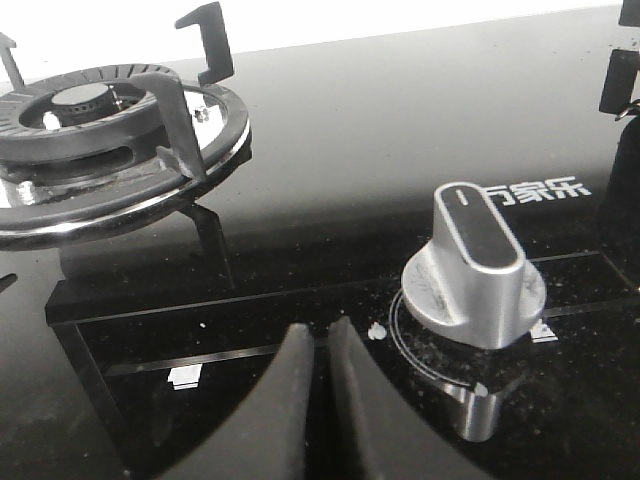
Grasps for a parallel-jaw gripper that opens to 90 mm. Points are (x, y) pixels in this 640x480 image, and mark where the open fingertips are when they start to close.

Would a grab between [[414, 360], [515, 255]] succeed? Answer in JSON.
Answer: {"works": true}

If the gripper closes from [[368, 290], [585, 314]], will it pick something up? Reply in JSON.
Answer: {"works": true}

